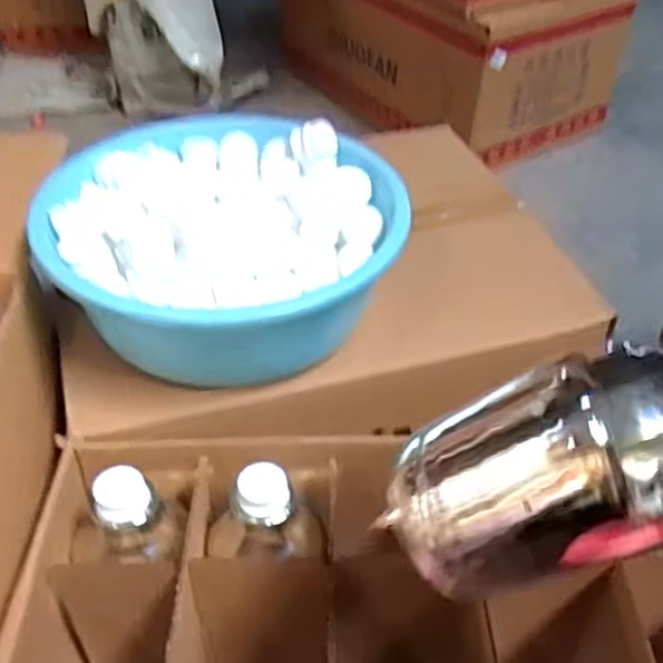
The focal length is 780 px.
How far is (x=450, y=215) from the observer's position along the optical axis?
1.02 metres

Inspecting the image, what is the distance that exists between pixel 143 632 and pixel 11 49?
1771 millimetres

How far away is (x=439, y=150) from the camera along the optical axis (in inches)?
44.98

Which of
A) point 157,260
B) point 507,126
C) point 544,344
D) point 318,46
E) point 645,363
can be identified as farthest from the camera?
point 318,46

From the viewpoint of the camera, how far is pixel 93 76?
1.98m

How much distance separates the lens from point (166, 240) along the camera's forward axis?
2.606ft

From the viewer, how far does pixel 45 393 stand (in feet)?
2.52

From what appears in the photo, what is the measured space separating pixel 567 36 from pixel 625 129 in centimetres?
59.8

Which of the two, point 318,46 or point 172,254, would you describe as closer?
point 172,254

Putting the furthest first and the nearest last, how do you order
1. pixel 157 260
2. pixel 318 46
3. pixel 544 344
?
1. pixel 318 46
2. pixel 544 344
3. pixel 157 260

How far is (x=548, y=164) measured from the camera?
1.70 m

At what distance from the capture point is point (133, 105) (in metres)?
1.79

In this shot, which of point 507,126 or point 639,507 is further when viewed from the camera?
point 507,126

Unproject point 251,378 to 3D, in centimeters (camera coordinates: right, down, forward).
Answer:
(-7.9, 4.6, 78.0)

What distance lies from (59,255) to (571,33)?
1.21 m

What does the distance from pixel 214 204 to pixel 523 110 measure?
3.113ft

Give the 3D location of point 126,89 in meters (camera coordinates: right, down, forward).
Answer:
(-0.454, -0.537, 1.779)

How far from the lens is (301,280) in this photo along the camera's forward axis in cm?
82.0

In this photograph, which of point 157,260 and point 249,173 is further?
point 249,173

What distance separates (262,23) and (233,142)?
4.173 feet

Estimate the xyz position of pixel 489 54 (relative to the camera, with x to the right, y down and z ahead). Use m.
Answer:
(0.289, -0.507, 1.423)

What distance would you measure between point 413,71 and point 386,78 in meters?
0.10

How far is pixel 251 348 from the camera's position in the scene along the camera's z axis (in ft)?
2.51
